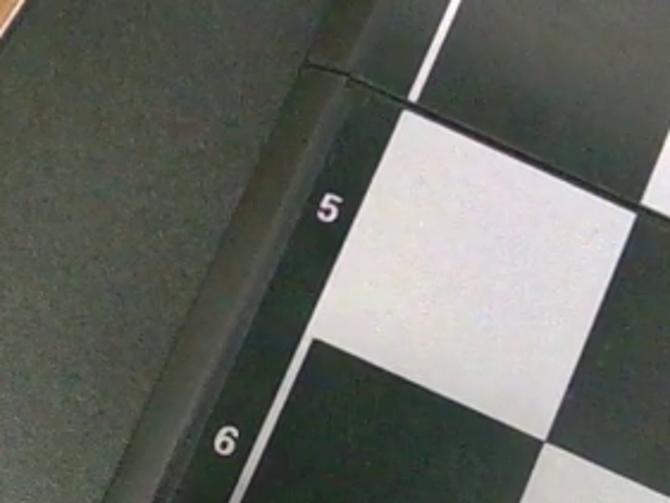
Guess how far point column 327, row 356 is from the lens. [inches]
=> The depth is 4.6 in.
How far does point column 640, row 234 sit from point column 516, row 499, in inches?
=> Close to 1.5 in.
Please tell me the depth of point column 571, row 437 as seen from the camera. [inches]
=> It's about 4.7 in away.
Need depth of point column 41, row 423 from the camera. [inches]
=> Somewhere near 4.9 in.
